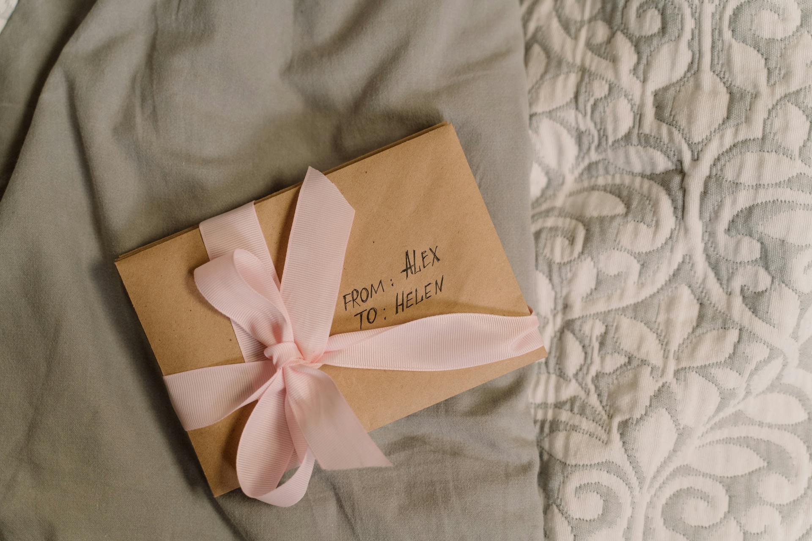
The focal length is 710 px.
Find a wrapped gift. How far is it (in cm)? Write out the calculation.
Pixel: (340, 279)
Endpoints: (168, 386), (493, 233)
Size in pixels = √((493 - 168)² + (386 - 233)²) = 359 px
Actual size ≈ 17.1 cm
Depth = focal length · actual size / size in pixels = 710 · 17.1 / 359 = 33.8 cm
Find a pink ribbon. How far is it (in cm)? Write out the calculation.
Pixel: (308, 344)
Endpoints: (165, 380), (532, 315)
Size in pixels = √((532 - 165)² + (380 - 315)²) = 373 px
Actual size ≈ 17.4 cm
Depth = focal length · actual size / size in pixels = 710 · 17.4 / 373 = 33.1 cm
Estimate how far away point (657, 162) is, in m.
0.385
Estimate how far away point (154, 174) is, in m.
0.376
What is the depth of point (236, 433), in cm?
34.1
